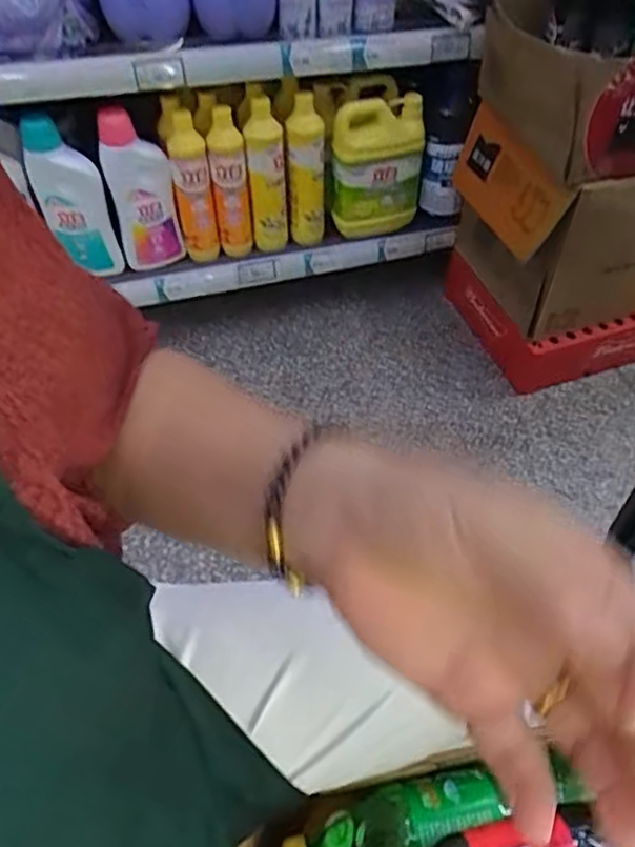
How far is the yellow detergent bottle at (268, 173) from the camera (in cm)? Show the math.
Edges: (259, 95), (276, 252)
Physical size ≈ 25.0 cm
Size in pixels = sqrt((276 - 259)^2 + (252 - 95)^2) = 158 px
Focal length ≈ 670 px
Depth = focal length * physical size / size in pixels = 670 * 25.0 / 158 = 106.0 cm
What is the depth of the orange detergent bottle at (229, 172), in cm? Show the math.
Edges: (220, 104), (238, 258)
Physical size ≈ 24.4 cm
Size in pixels = sqrt((238 - 220)^2 + (258 - 104)^2) = 155 px
Depth = focal length * physical size / size in pixels = 670 * 24.4 / 155 = 105.5 cm
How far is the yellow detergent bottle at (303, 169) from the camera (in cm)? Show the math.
Edges: (306, 90), (306, 247)
Physical size ≈ 25.0 cm
Size in pixels = 247 - 90 = 157 px
Depth = focal length * physical size / size in pixels = 670 * 25.0 / 157 = 106.7 cm
